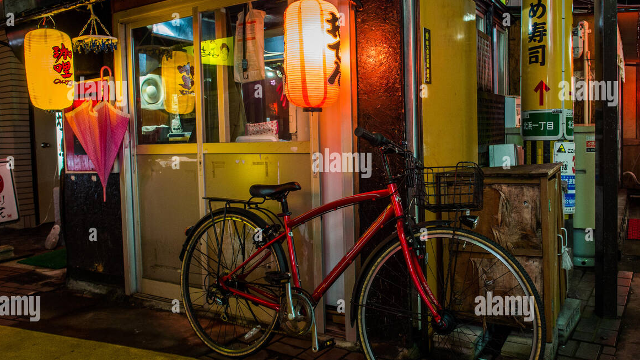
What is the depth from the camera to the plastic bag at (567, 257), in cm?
507.0
